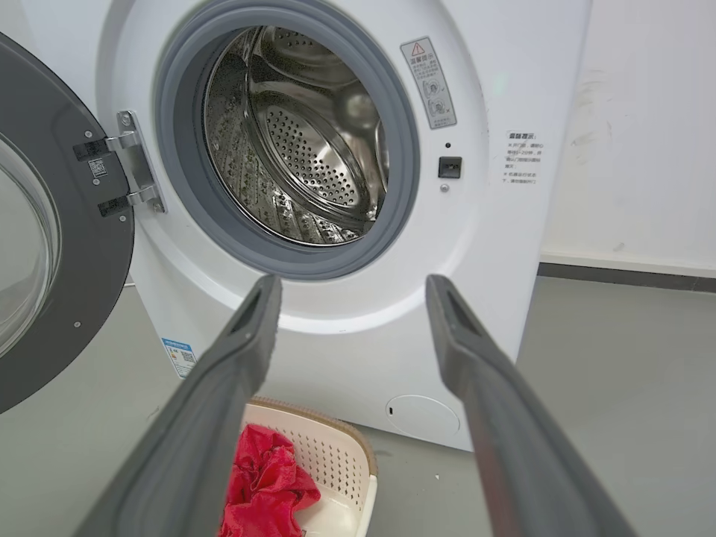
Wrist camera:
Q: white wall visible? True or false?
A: True
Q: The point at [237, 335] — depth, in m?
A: Roughly 0.086 m.
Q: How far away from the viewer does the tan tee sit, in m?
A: I don't see any tan tee in this image.
